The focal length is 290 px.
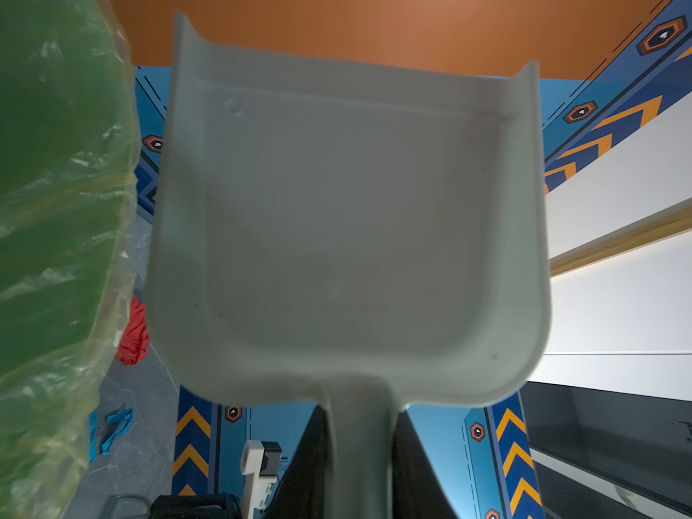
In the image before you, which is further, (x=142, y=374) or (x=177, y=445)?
(x=177, y=445)

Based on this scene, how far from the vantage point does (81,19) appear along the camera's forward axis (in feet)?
0.424

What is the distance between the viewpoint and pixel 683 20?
0.326 m

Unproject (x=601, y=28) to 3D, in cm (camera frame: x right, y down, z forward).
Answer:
(30.7, -25.9, 32.9)

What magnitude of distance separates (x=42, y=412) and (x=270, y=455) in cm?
35.7

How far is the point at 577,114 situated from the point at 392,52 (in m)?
0.343

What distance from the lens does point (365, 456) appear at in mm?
78

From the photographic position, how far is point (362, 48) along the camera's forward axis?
34.0cm

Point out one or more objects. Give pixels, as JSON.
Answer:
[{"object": "grey dustpan", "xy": [349, 225]}]

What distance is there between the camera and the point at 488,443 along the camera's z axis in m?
0.815

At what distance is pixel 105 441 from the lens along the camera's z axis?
1.596ft

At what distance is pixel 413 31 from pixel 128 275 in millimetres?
358

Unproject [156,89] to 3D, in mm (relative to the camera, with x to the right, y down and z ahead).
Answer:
(-239, -202, 377)

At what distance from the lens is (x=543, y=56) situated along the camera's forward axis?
14.14 inches

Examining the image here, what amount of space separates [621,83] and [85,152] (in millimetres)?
622

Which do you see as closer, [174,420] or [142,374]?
[142,374]

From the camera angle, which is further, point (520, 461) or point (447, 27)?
point (520, 461)

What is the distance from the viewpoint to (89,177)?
13.5 centimetres
